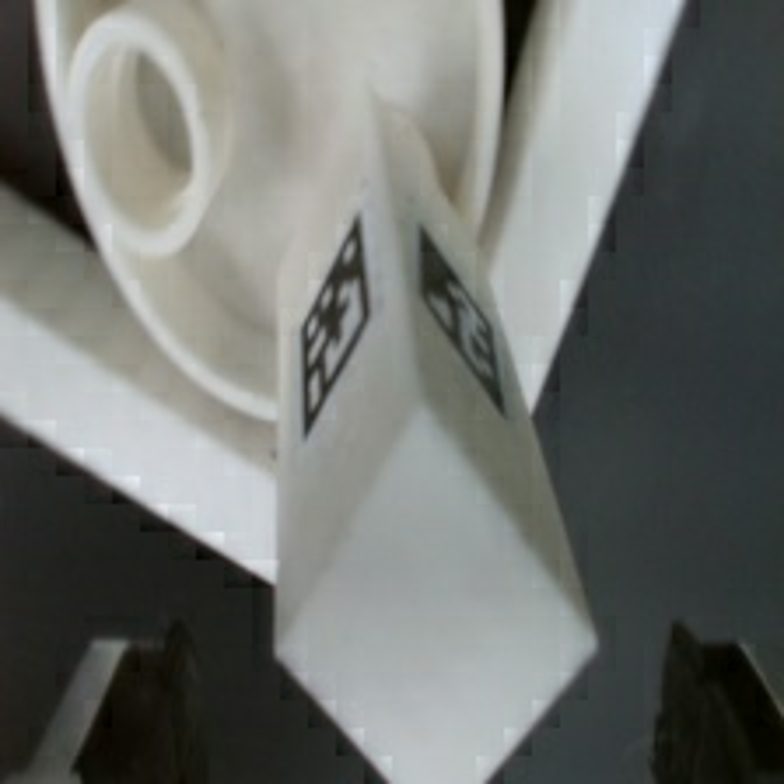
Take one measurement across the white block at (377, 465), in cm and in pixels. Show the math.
True size ≈ 4.6 cm
Endpoints: (280, 493), (525, 423)
Size in the image = √((525 - 280)² + (493 - 423)²) = 255 px
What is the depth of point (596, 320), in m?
0.17
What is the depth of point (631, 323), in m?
0.17
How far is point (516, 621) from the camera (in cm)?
8.3
